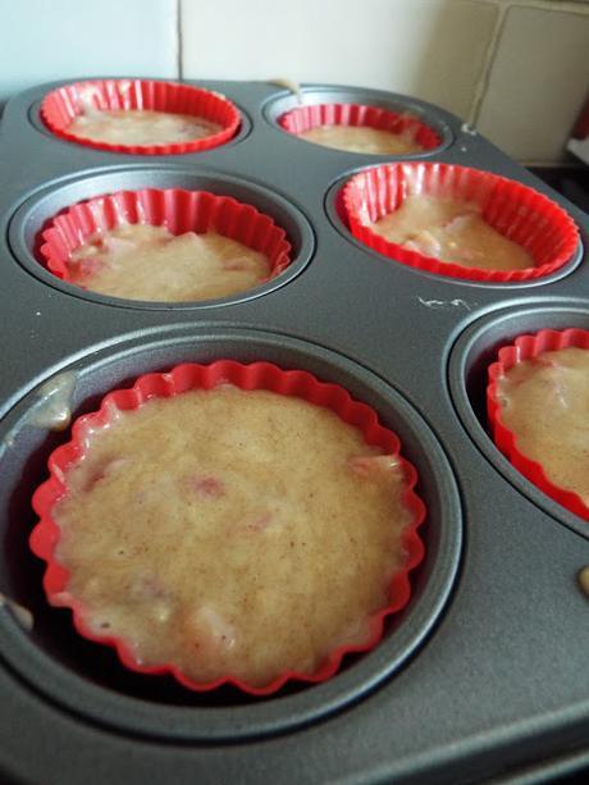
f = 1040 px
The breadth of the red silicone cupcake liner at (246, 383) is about 7.5 centimetres.
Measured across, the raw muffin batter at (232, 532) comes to 6.2 centimetres.
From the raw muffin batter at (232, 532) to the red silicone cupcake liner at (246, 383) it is 3.8 centimetres.
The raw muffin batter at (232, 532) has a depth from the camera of 18.8 centimetres.
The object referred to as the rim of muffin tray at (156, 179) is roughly 7.3 centimetres long.
